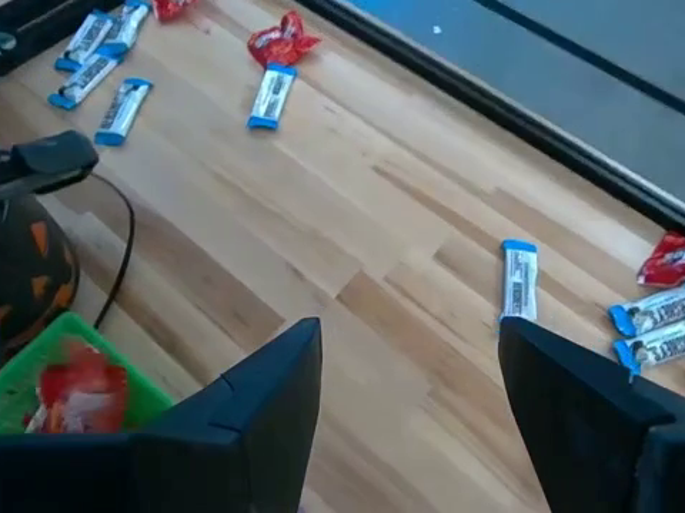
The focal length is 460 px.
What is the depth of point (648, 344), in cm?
41.5
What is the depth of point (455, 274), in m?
0.45
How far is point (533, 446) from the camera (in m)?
0.09
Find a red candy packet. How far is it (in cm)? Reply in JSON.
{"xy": [278, 44], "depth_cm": 55.4}
